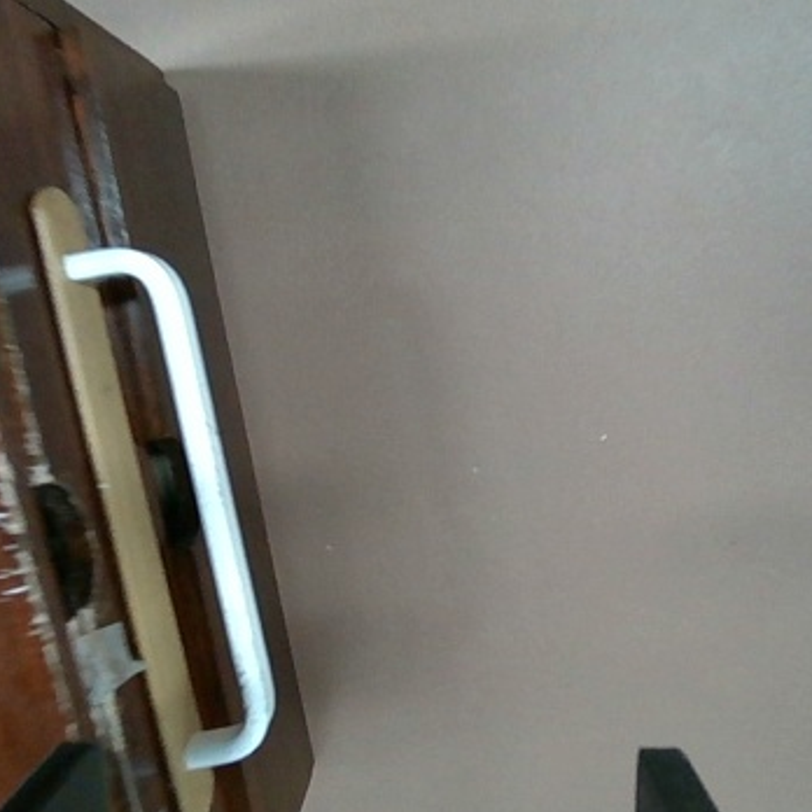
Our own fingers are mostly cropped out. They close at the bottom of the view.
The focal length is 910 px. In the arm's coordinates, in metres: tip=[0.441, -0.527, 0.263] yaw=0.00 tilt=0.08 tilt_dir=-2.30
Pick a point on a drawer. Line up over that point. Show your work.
Drawer: pixel (131, 586)
Spot straight below the gripper: (438, 500)
Offset right in the picture ~ -0.085 m
Offset up in the picture ~ 0.008 m (as if seen from straight overhead; perspective puts the point's pixel below the landing spot)
Picture right, in the arm's axes = (cos(yaw), sin(yaw)) = (cos(0.00), sin(0.00)) = (1.000, 0.000)
Picture up, in the arm's axes = (-sin(yaw), cos(yaw)) = (0.000, 1.000)
Move = offset right * picture right + offset up * picture up = -0.085 * (1.000, 0.000) + 0.008 * (0.000, 1.000) = (-0.085, 0.008) m
New position = tip + move = (0.441, -0.527) + (-0.085, 0.008) = (0.356, -0.519) m
Distance to move = sqrt((-0.085)**2 + 0.008**2) = 0.085 m
Lined up already (within 0.02 m)? 0.085 >= 0.02, so no
